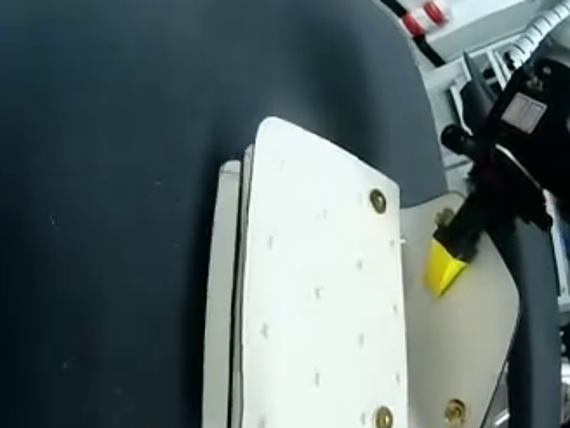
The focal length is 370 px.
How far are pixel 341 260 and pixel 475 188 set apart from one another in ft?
0.38

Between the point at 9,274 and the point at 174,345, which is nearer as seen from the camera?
the point at 9,274

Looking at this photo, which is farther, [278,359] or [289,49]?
[289,49]

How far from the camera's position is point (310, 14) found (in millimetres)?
414

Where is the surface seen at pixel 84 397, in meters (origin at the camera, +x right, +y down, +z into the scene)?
(-0.103, 0.086, 0.148)

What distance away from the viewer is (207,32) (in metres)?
0.29

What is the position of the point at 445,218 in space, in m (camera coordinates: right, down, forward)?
(0.123, -0.001, 0.266)

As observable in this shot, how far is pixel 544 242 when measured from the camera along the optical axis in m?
1.22

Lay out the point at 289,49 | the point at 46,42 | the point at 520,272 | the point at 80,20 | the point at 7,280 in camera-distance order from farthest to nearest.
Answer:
the point at 520,272 → the point at 289,49 → the point at 80,20 → the point at 46,42 → the point at 7,280

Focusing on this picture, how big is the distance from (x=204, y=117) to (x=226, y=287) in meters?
0.14

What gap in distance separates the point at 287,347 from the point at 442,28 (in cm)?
383.7

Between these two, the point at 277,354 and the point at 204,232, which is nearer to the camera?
the point at 277,354

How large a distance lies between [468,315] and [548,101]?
15.8 cm

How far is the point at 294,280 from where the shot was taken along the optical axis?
0.18 meters

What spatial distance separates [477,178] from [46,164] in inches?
10.49

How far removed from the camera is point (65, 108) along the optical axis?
18.9 centimetres

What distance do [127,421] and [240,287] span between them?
3.76 inches

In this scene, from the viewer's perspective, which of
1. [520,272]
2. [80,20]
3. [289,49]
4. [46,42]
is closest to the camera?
[46,42]

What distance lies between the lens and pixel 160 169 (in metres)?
0.22

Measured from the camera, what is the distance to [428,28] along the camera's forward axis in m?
3.16

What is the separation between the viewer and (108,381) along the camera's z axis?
0.16 m

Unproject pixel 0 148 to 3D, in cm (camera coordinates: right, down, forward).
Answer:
(-15.4, -4.7, 15.7)

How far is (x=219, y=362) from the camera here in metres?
0.17
